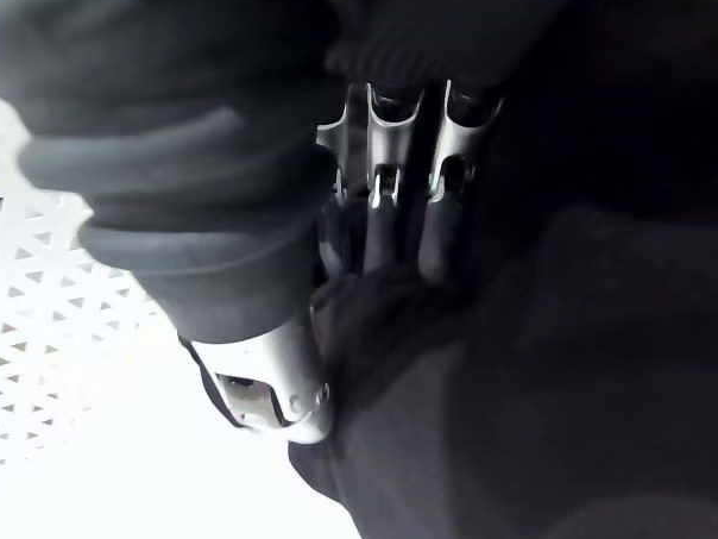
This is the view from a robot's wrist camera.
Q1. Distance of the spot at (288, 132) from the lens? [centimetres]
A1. 5.1 cm

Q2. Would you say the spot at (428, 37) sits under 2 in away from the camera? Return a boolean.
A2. False

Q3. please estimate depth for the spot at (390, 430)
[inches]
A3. 3.1 in

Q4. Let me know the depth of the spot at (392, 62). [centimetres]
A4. 6.6 cm

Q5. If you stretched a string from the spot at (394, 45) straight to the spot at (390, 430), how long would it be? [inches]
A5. 2.9 in

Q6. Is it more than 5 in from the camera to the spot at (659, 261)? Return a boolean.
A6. False

